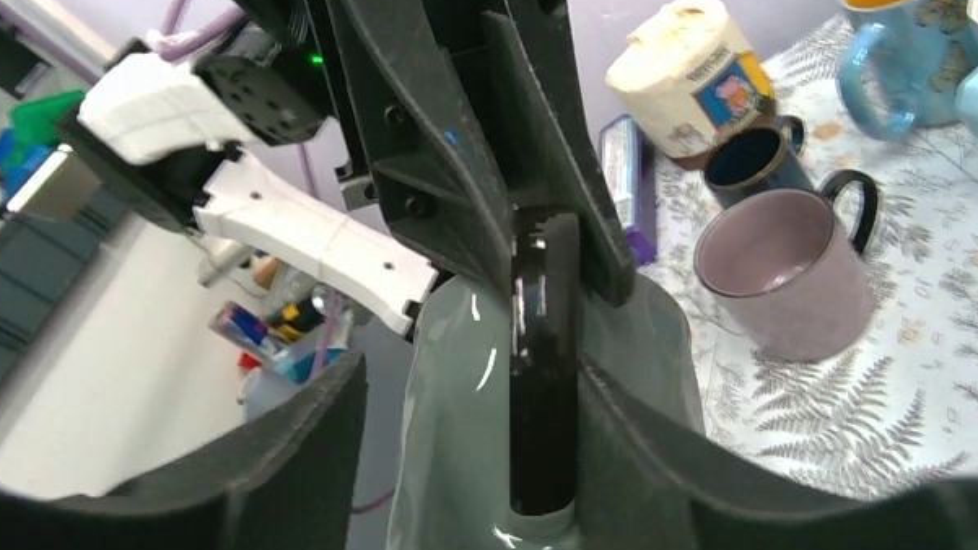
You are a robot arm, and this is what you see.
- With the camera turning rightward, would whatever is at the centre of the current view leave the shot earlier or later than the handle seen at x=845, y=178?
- earlier
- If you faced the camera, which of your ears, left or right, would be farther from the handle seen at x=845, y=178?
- right
